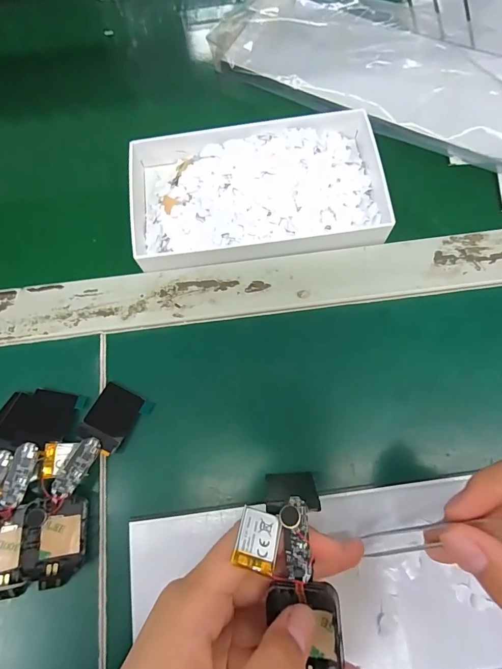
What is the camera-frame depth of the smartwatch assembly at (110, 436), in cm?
22.1
